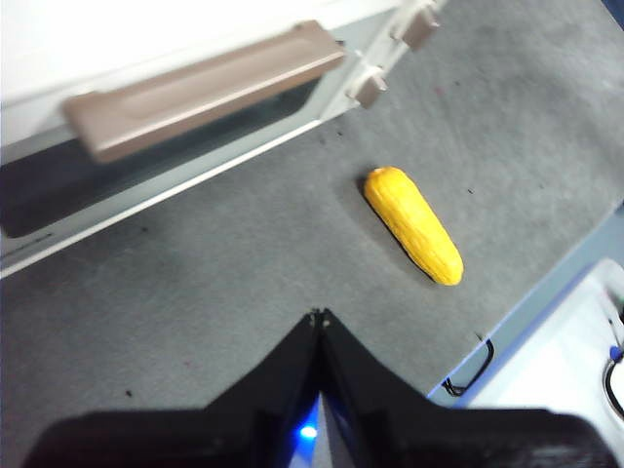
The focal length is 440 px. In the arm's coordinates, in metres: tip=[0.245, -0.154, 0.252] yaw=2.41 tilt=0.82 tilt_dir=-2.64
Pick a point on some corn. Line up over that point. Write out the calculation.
Corn: pixel (412, 225)
Where the gripper would land: (214, 394)
Error right in the image ≈ 0.167 m
Error up in the image ≈ 0.150 m
Image right, in the arm's axes = (cos(yaw), sin(yaw)) = (cos(2.41), sin(2.41)) = (-0.744, 0.668)
Image up, in the arm's axes = (-sin(yaw), cos(yaw)) = (-0.668, -0.744)
Move = error right · image right + error up · image up = 0.167 · (-0.744, 0.668) + 0.150 · (-0.668, -0.744) = (-0.224, 0.000) m
New position = tip + move = (0.245, -0.154) + (-0.224, 0.000) = (0.021, -0.154) m
Length of the move = √((-0.224)² + 0.000²) = 0.224 m
Lined up before moving (within 0.02 m)? 0.224 ≥ 0.02, so no
